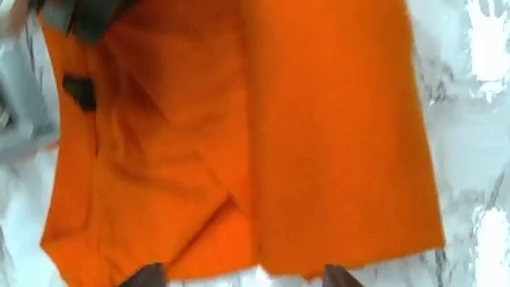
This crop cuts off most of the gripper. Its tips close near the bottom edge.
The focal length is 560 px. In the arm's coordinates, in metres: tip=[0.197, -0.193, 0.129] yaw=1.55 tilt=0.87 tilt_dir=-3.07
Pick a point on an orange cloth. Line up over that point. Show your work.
Orange cloth: at (255, 136)
Where the gripper would land: (270, 249)
Offset right in the picture ~ -0.007 m
Offset up in the picture ~ 0.048 m
Picture right, in the arm's axes = (cos(yaw), sin(yaw)) = (cos(1.55), sin(1.55)) = (0.021, 1.000)
Picture up, in the arm's axes = (-sin(yaw), cos(yaw)) = (-1.000, 0.021)
Move = offset right * picture right + offset up * picture up = -0.007 * (0.021, 1.000) + 0.048 * (-1.000, 0.021) = (-0.048, -0.006) m
New position = tip + move = (0.197, -0.193) + (-0.048, -0.006) = (0.149, -0.199) m
Length of the move = sqrt((-0.048)**2 + (-0.006)**2) = 0.048 m
Already lined up (within 0.02 m)? 0.048 >= 0.02, so no
